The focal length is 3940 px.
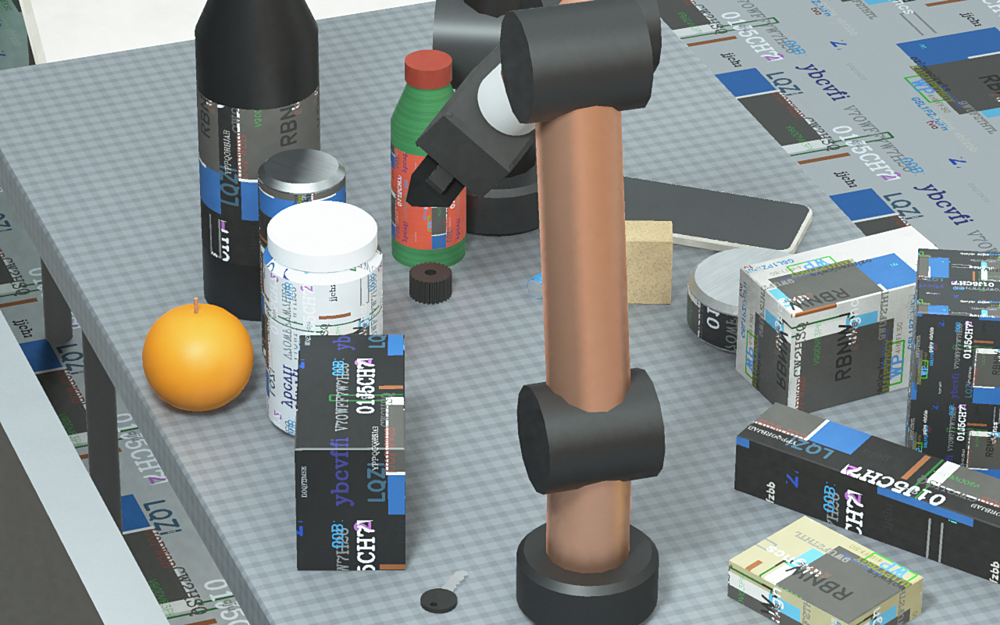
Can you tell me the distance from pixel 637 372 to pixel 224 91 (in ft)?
1.268

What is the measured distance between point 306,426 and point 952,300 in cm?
37.7

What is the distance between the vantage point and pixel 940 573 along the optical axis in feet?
7.375

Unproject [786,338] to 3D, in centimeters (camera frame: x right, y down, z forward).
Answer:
(17.2, 1.6, 236.7)

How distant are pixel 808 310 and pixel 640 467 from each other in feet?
0.816

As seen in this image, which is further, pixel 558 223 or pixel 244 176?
pixel 244 176

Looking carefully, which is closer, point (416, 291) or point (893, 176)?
point (416, 291)

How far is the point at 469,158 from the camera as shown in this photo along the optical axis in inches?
91.91

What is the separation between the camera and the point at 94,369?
140.00 inches

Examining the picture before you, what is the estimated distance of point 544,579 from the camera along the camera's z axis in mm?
2180

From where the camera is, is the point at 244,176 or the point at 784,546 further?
the point at 244,176

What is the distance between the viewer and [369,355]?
2291 mm

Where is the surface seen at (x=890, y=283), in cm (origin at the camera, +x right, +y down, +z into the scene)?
(23.6, -1.8, 238.6)

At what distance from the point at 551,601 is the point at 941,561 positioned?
237 mm

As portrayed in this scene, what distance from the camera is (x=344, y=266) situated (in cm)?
230.3

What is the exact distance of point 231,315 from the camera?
2.384 metres

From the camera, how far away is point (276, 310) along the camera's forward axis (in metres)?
2.325
